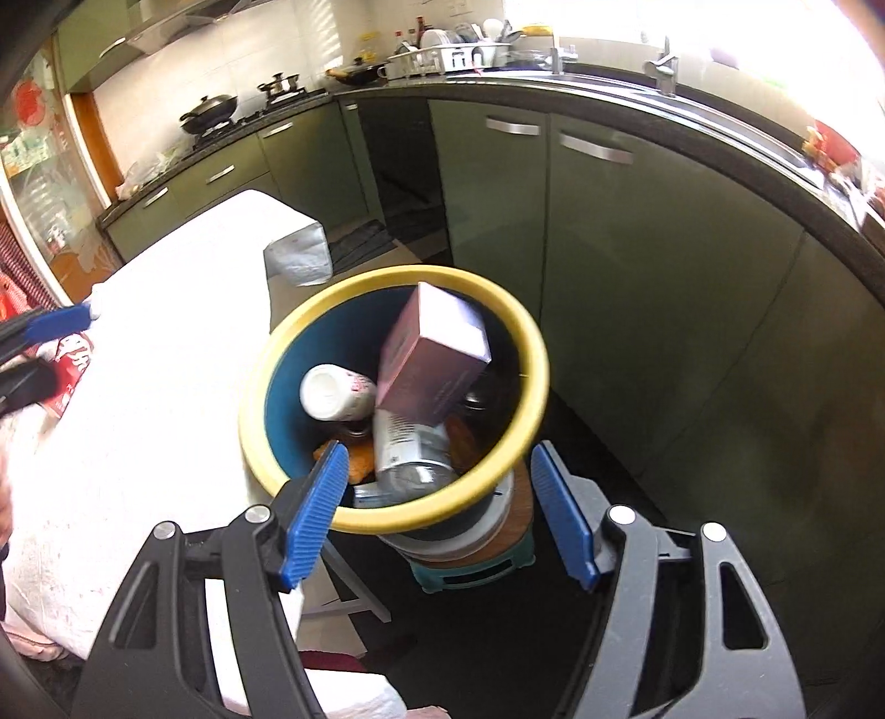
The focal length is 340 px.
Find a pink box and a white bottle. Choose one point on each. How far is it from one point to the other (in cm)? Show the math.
Pink box: pixel (435, 350), depth: about 22.6 cm
White bottle: pixel (333, 392), depth: about 26.8 cm
Difference across the image: about 8.9 cm
Depth difference = 26.8 - 22.6 = 4.2 cm
Distance = sqrt(difference across the image^2 + depth difference^2) = sqrt(8.9^2 + 4.2^2) = 9.8 cm
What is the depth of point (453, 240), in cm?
95.5
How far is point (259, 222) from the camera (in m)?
0.390
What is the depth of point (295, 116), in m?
1.114
